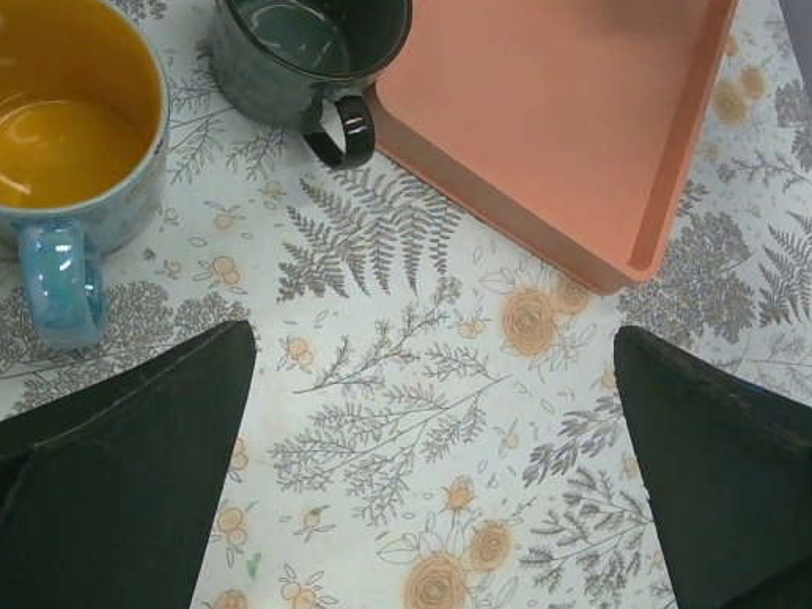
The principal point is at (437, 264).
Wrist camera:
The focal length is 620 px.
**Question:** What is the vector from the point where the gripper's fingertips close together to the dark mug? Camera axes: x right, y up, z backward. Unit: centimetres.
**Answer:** (-7.2, 16.2, -21.0)

